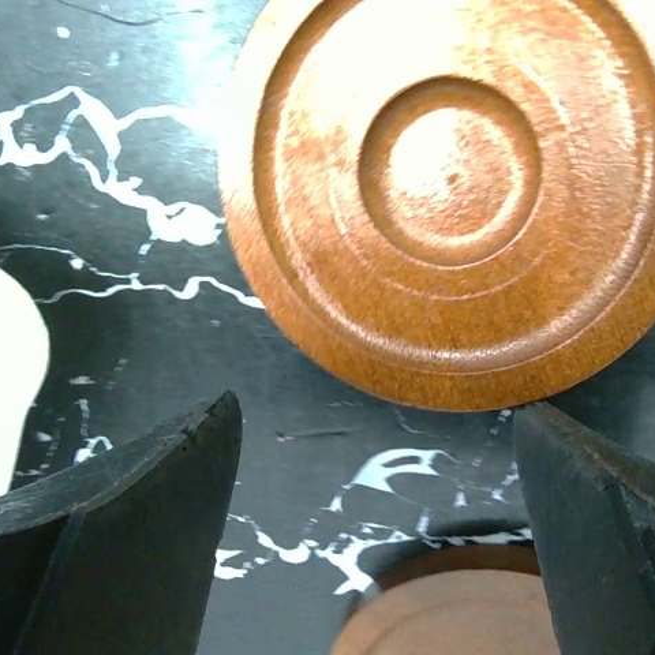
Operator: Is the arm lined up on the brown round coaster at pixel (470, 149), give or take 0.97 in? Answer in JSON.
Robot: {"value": false}
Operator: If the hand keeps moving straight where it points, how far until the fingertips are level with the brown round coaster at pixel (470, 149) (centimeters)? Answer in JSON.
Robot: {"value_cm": 3.4}
